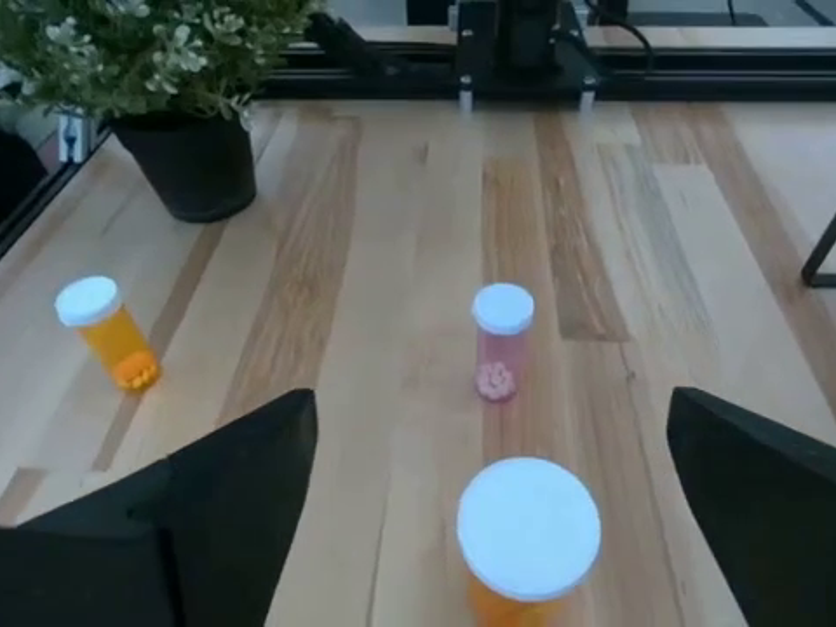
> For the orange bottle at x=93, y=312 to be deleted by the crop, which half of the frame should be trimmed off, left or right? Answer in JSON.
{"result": "left"}
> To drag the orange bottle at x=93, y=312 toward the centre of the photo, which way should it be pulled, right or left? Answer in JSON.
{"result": "right"}
